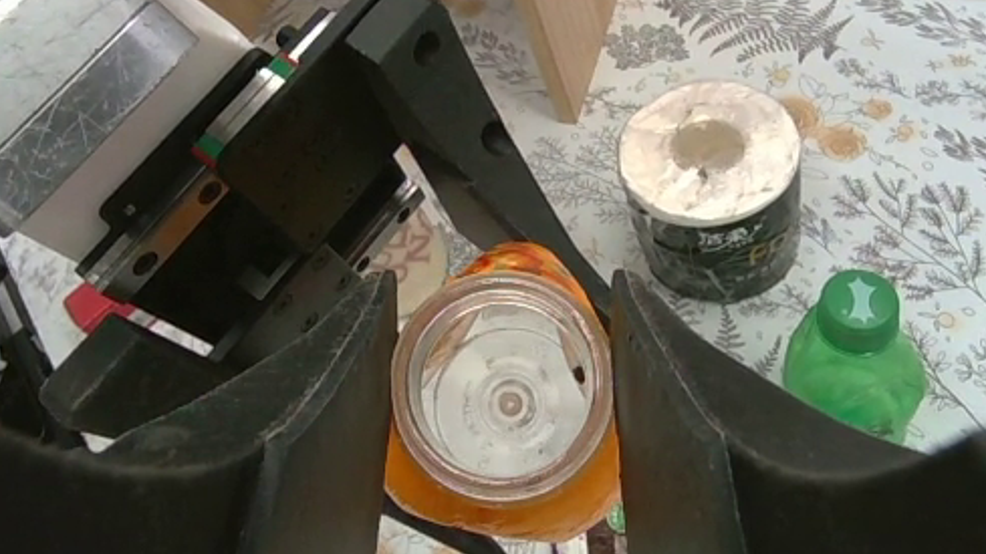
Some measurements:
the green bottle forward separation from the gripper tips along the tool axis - 2.8 inches
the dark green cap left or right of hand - right
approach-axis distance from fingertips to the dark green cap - 3.1 inches
